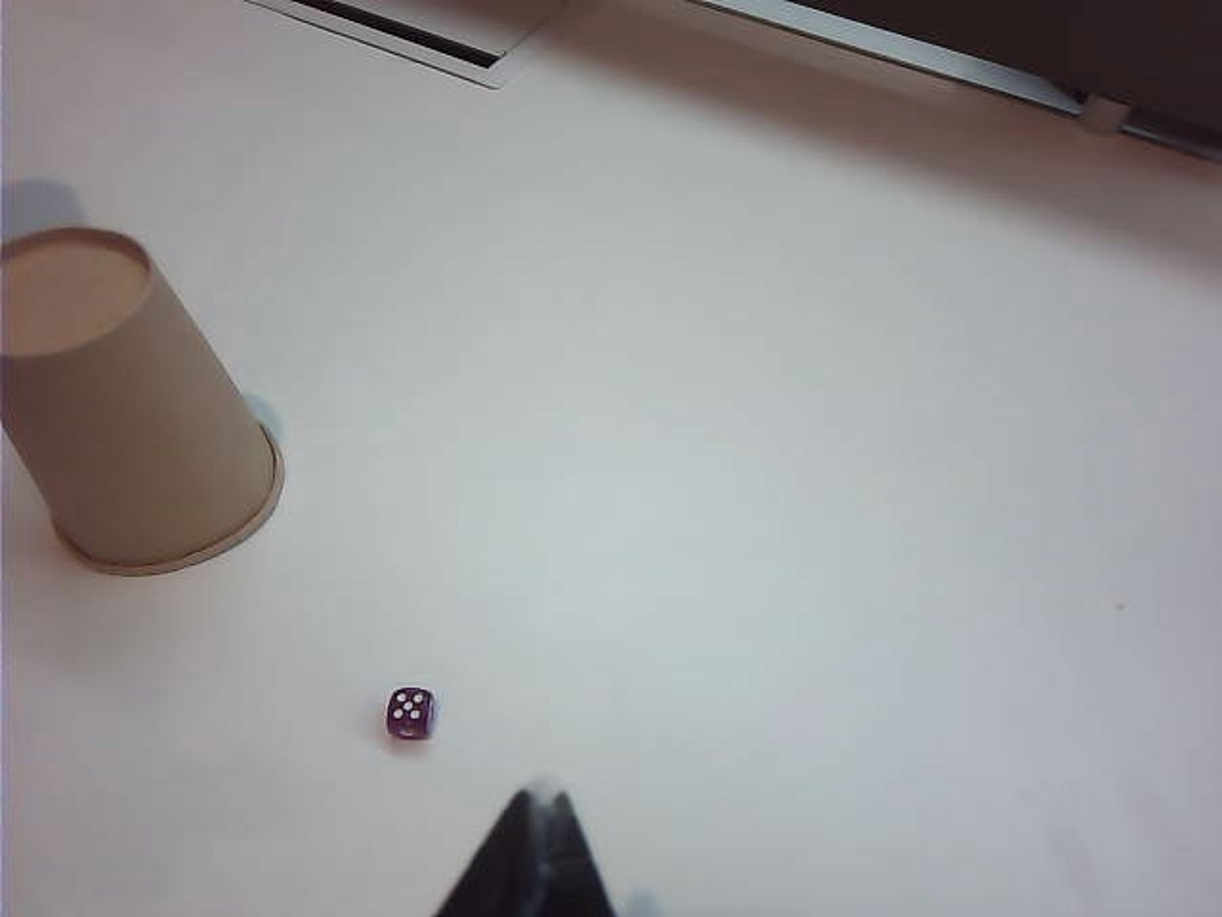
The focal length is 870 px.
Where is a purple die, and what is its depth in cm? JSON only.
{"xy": [407, 711], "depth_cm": 25.9}
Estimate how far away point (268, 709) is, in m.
0.269
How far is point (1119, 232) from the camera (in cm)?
44.0
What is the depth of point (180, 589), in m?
0.291
